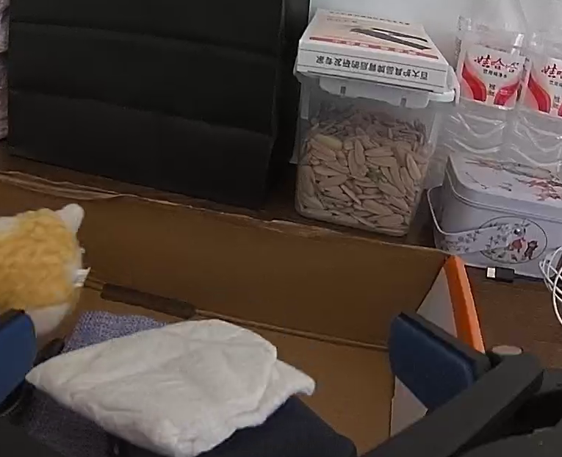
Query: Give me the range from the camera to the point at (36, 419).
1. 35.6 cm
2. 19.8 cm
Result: 2
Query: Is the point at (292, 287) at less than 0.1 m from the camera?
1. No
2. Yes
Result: 1
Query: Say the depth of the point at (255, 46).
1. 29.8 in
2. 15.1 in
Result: 2
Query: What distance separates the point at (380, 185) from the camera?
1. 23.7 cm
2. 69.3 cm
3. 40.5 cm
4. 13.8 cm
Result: 3
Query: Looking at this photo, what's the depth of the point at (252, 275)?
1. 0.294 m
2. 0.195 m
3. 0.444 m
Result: 1
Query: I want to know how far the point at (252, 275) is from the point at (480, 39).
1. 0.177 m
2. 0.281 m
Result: 2
